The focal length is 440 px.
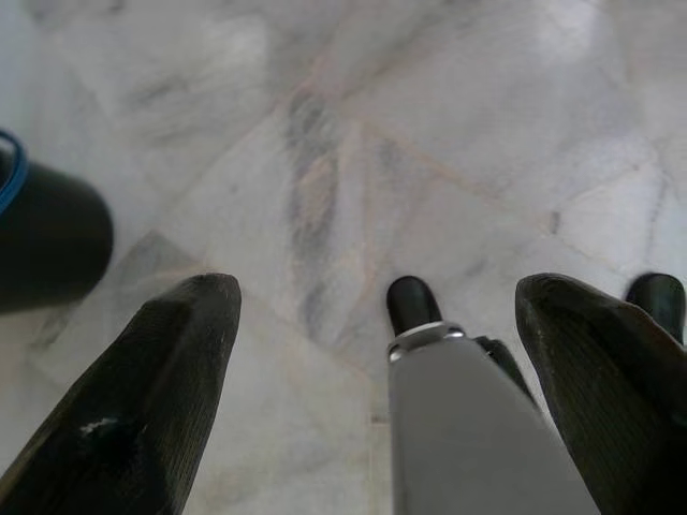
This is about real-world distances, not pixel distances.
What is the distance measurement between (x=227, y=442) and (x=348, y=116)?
552 mm

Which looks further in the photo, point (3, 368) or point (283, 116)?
point (3, 368)

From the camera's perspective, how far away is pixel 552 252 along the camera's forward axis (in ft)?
2.039

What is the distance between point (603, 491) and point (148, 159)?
80.0cm

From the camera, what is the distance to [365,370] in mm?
662

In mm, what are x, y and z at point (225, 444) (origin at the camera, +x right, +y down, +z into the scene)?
(-196, 302, 700)

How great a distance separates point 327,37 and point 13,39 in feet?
2.187

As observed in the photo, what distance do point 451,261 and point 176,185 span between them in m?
0.462

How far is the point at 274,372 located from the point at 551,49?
0.637 m

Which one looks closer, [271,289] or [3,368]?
[271,289]

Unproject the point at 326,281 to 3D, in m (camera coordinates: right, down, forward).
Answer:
(-0.032, 0.037, 0.673)

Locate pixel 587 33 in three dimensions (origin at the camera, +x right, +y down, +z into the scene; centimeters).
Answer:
(34.5, -32.2, 62.3)

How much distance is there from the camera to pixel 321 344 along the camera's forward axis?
674 millimetres

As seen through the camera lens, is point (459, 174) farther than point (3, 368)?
No

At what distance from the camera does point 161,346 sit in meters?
0.065

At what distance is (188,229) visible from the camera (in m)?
0.717

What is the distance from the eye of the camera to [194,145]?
72.0cm

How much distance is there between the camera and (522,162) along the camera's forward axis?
2.068ft

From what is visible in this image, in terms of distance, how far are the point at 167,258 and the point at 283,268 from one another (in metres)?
0.204

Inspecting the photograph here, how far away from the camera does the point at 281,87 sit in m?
0.692

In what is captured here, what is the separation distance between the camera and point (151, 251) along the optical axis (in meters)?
0.732
